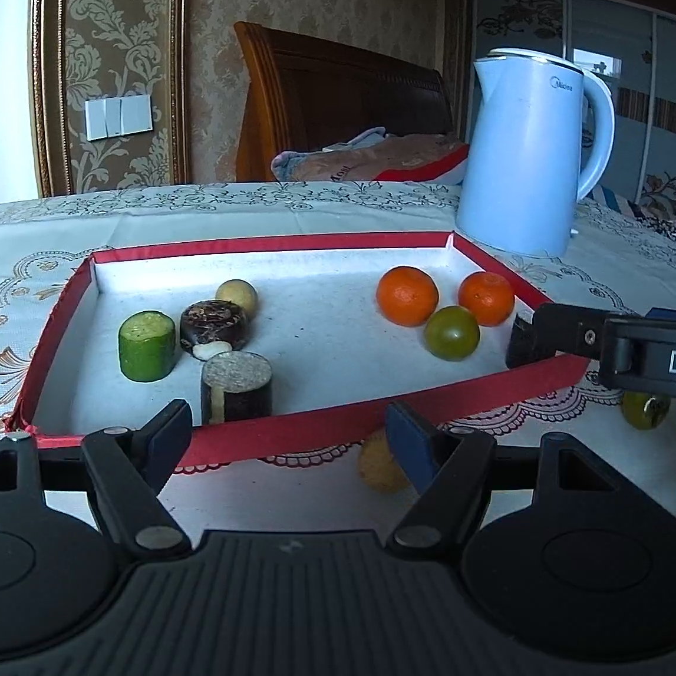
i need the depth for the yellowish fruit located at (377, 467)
~17.0 cm
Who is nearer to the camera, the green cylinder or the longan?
The green cylinder
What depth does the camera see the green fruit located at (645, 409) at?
~19.0 cm
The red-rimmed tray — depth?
~19.3 cm
